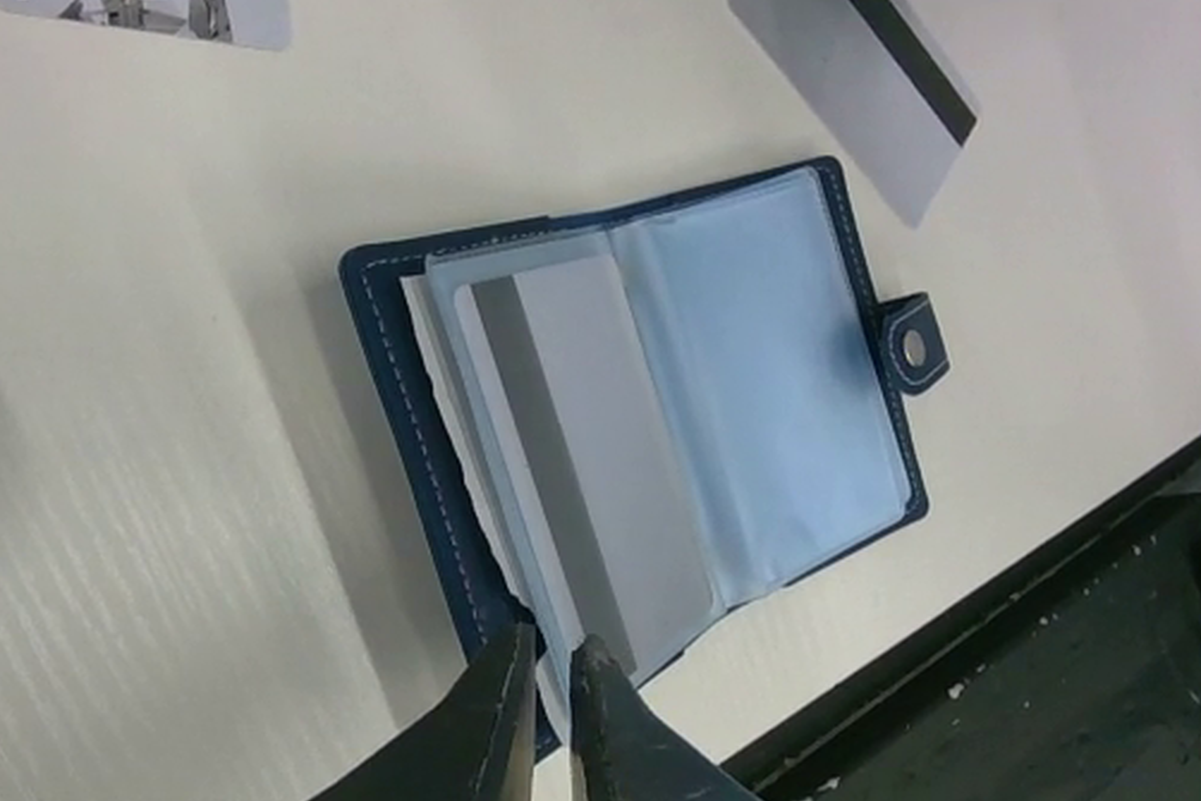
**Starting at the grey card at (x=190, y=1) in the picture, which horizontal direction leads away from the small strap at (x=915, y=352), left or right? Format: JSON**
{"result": "left"}

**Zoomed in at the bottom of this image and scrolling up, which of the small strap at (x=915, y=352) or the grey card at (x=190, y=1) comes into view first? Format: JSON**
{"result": "the small strap"}

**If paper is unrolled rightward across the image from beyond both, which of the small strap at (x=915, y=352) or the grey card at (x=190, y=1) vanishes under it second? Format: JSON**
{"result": "the small strap"}

